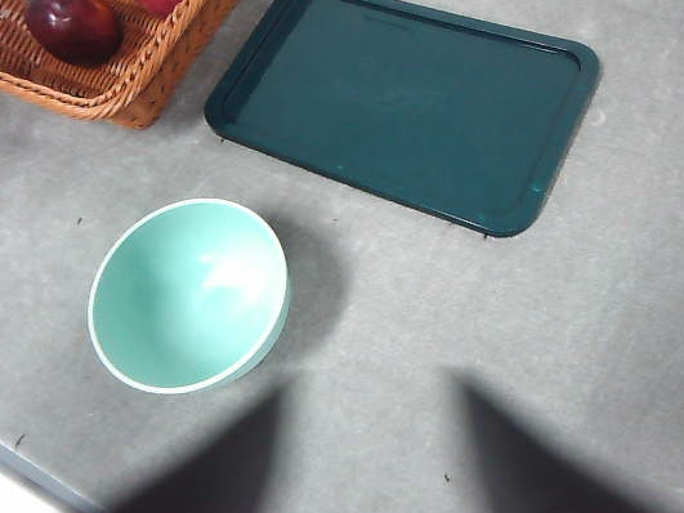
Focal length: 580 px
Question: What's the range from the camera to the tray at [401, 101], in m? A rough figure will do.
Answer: Around 0.43 m.

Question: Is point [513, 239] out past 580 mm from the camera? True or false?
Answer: false

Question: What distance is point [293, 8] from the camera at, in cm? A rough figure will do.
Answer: It's 49 cm away.

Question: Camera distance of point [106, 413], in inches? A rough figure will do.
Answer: I'd say 15 in.

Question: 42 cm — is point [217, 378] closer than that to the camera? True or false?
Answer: true

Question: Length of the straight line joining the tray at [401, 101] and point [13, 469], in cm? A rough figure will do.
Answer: roughly 36 cm

